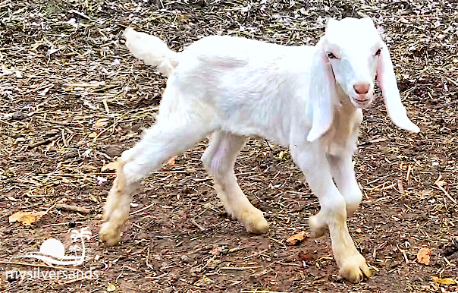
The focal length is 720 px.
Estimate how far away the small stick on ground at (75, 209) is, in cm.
435.9
